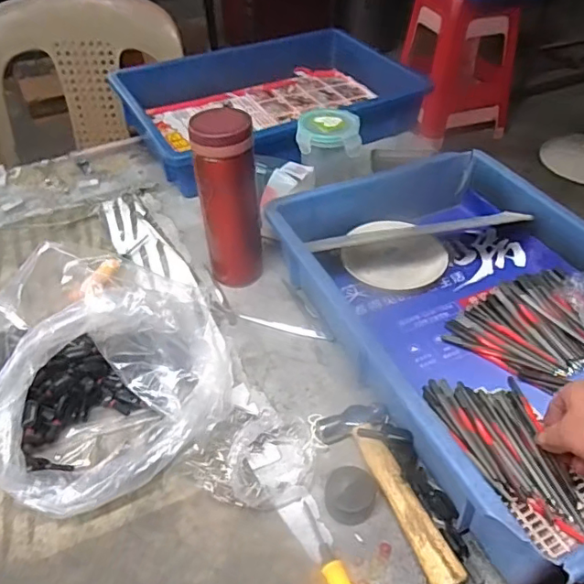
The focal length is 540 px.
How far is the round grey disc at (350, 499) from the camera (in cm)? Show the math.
Opposite edges: (350, 465), (350, 525)
True size ≈ 4.6 cm
Apparent size = 525 − 465 = 60 px
Distance from the camera = focal length × true size / apparent size = 540 × 4.6 / 60 = 41.4 cm
